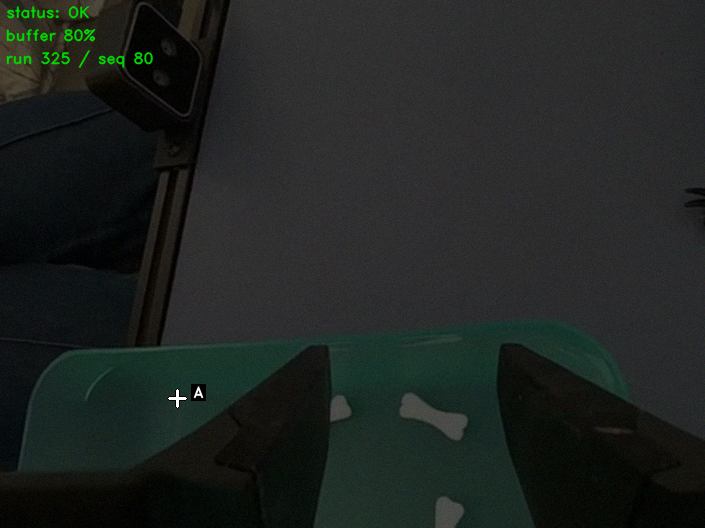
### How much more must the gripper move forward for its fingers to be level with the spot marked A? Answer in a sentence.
Along where the gripper points, the separation between its tips and the spot marked A is 99 mm.

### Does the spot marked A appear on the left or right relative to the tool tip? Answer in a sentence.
To grasp the spot marked A, the jaws have to slide left.

